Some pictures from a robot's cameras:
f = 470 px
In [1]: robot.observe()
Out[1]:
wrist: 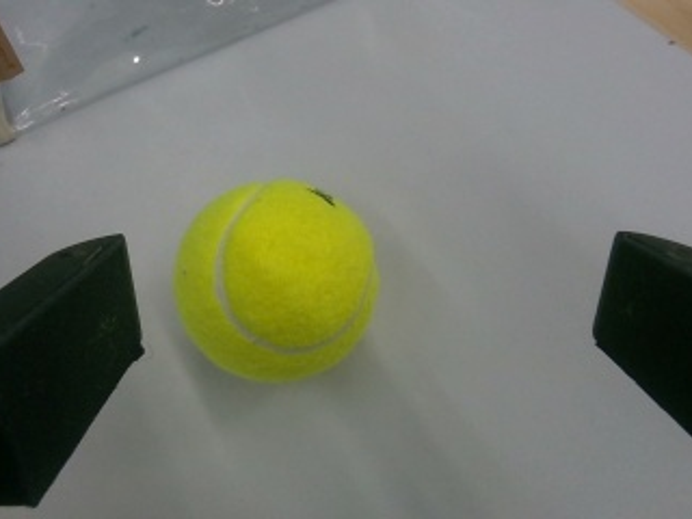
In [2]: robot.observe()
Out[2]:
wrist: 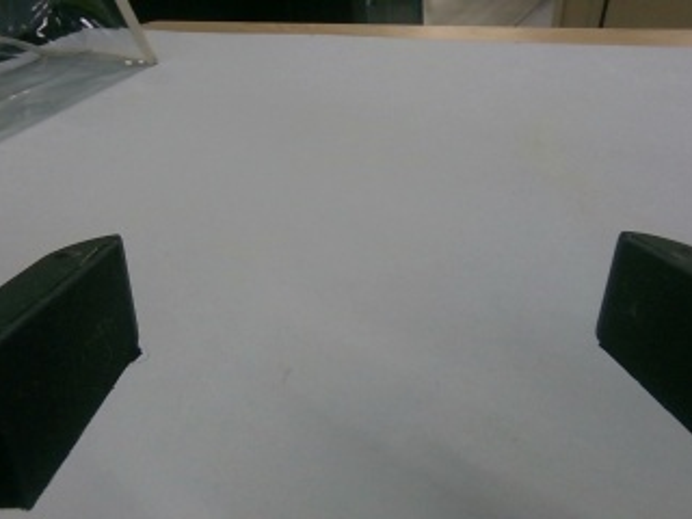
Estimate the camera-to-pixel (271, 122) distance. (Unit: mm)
327
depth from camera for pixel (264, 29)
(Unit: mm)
558
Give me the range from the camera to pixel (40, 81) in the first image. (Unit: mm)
237
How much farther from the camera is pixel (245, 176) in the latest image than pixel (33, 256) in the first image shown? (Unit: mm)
83
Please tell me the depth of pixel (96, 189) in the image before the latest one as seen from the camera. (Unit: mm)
209
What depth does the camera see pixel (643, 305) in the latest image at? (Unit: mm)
82
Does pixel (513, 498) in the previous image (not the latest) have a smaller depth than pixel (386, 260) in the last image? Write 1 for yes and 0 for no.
1
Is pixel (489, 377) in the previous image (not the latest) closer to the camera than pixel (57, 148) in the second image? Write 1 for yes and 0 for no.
1
